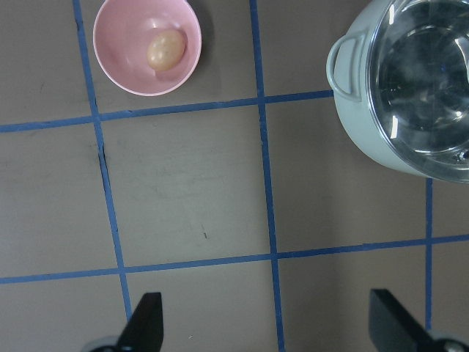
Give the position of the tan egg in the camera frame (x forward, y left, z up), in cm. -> 43.4, 9.1, 16.0
